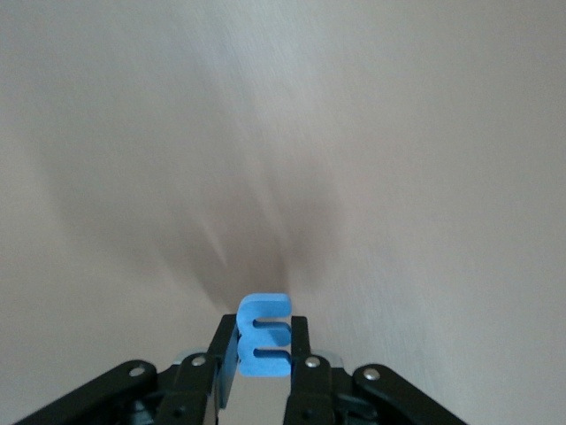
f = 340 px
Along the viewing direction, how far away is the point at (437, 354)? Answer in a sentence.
It's 186 millimetres away.
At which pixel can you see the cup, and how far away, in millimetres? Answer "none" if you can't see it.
none
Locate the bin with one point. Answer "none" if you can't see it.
none
